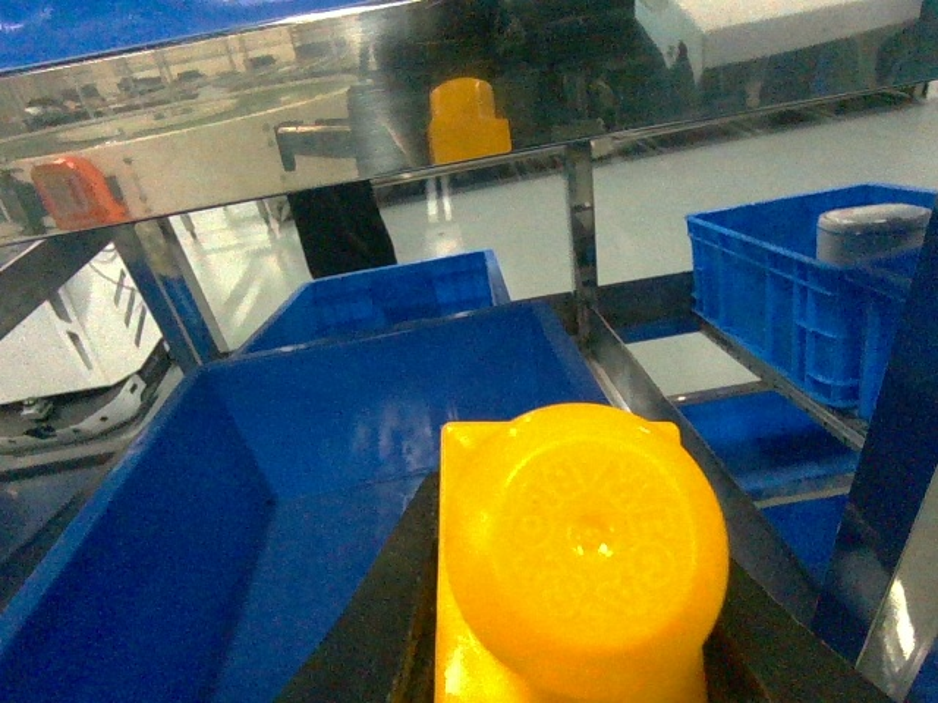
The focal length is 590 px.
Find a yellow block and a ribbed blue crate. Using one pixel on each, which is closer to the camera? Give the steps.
Yellow block: pixel (584, 549), depth ≈ 6.1 cm
Ribbed blue crate: pixel (375, 299), depth ≈ 97.6 cm
Compare the depths: 6.1 < 97.6
Closer to the camera: yellow block
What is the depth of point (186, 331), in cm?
94.6
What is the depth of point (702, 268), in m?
0.922
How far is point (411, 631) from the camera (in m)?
0.065
